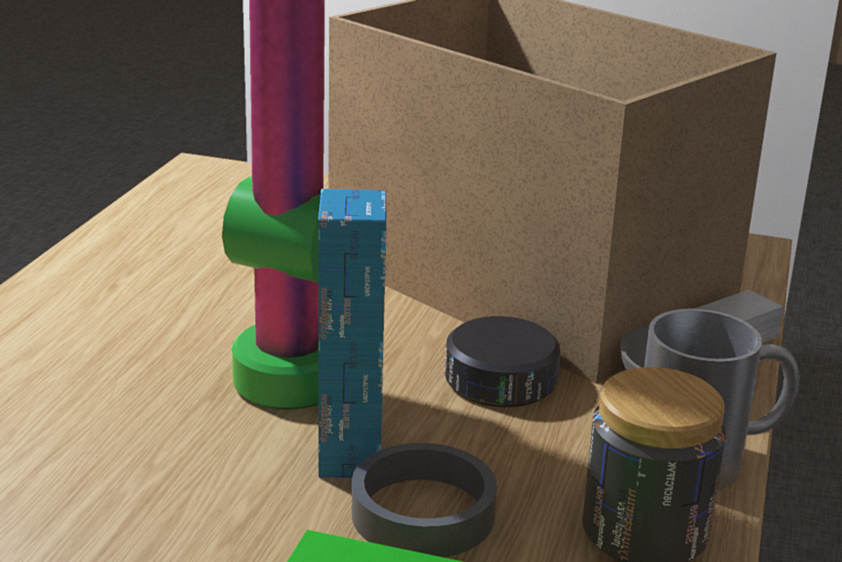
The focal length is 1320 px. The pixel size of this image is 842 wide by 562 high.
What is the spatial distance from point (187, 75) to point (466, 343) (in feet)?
10.23

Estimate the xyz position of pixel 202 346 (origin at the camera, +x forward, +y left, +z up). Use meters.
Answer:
(1.028, 0.171, -0.051)

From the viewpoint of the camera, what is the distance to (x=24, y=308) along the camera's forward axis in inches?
42.32

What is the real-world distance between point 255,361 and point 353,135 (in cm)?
25.3

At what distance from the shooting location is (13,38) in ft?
13.89

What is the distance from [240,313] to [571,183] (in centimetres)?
30.2

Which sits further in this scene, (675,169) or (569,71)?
(569,71)

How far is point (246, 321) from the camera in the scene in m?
1.07

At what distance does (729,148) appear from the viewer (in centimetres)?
102.7

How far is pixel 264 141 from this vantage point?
879mm

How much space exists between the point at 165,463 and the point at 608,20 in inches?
21.21

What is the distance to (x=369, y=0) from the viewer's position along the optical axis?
149.2 cm

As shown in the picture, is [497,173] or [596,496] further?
[497,173]

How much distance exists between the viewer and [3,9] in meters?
4.55

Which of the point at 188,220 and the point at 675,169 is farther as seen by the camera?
the point at 188,220

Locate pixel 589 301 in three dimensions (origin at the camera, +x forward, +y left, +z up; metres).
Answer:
(0.976, -0.125, -0.015)

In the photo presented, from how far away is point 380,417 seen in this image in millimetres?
852
